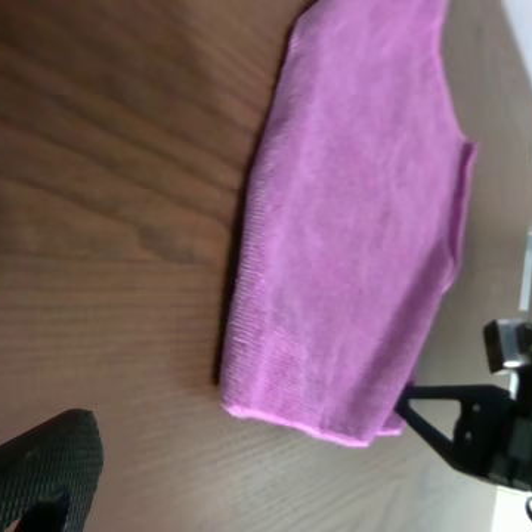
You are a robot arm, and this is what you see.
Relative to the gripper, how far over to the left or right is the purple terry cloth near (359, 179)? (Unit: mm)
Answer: Roughly 29 millimeters right.
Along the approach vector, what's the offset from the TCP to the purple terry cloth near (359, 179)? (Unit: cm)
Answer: 22.9 centimeters in the pointing direction.
